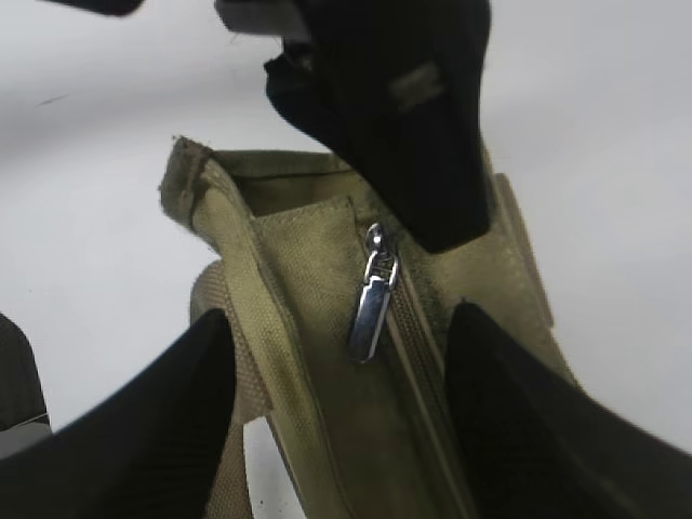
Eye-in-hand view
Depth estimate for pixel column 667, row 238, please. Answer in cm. From the viewpoint of this photo, pixel column 667, row 238 is 37.3cm away.
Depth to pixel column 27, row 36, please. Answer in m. The depth of pixel column 27, row 36 is 0.430m.
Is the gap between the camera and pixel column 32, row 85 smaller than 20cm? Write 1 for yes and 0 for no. 0
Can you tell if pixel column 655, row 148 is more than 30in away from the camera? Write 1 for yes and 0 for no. 0
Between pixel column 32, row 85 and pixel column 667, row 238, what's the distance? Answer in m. Going straight from pixel column 32, row 85 to pixel column 667, row 238 covers 0.483m.
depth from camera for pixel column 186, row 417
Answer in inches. The range from the camera to pixel column 186, row 417 is 3.4in.
